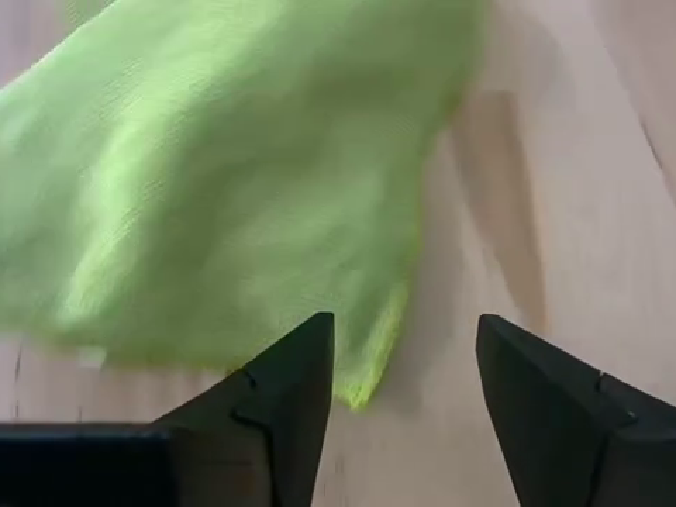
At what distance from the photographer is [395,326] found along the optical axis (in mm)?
144

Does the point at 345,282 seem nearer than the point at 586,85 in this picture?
Yes

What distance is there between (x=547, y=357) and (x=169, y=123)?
10.9cm

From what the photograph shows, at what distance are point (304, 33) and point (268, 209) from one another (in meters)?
0.054

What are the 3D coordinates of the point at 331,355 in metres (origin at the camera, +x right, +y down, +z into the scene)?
(-0.001, 0.023, 0.102)

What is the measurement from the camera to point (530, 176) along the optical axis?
17.4 centimetres

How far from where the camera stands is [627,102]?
0.185 m

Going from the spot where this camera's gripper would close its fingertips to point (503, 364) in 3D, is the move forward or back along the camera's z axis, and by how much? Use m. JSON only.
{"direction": "back", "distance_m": 0.025}

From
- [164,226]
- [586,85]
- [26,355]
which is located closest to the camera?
[164,226]

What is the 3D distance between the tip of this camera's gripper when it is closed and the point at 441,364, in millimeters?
49

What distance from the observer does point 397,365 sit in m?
0.151

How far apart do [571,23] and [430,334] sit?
0.517 ft

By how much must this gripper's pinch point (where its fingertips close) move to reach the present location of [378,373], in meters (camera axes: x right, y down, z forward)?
(-0.006, 0.017, 0.033)

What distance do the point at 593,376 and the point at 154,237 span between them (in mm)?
109

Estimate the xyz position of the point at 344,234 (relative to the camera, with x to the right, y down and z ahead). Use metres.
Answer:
(0.002, -0.006, 0.144)

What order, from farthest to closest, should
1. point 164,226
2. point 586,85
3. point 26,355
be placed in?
point 586,85, point 26,355, point 164,226

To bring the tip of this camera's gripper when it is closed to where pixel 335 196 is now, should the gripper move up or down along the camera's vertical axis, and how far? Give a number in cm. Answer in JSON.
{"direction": "up", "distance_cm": 3.8}

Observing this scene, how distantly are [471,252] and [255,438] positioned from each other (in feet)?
0.413

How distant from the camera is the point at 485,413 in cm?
14.6

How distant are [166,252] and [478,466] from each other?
114 mm

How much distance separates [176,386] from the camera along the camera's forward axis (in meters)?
0.149

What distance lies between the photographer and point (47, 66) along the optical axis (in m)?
0.131

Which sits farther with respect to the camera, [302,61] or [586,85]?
[586,85]

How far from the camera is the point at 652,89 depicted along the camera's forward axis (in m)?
0.187

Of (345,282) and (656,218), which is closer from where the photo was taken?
(345,282)

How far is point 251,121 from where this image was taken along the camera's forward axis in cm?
13.6

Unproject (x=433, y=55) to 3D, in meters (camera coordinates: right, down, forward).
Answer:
(0.036, -0.074, 0.168)
